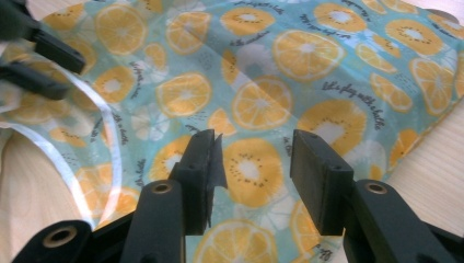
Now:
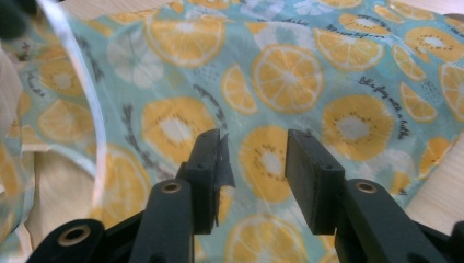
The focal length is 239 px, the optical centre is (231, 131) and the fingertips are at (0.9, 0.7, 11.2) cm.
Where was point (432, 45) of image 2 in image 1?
[411, 37]
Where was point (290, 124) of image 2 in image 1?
[267, 134]
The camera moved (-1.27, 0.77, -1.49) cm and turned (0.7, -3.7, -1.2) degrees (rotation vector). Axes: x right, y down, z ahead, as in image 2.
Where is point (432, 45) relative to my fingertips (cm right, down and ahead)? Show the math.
Same point in image 1: (411, 37)
Lens distortion: small
Corrected for the turn = (411, 37) rotated by (-0.7, 3.7, 1.2) degrees = (438, 40)
Shift in x = 438 - 432 = 6 px, too small to triangulate
Depth ≈ 21.1 cm
Right of the camera ≈ 18.0 cm
Down from the camera ≈ -7.7 cm
Offset = (right, down, depth) - fingertips = (18.0, -7.7, 21.1) - (0.9, 0.7, 11.2) = (17.1, -8.4, 9.9) cm
Between the fingers? no
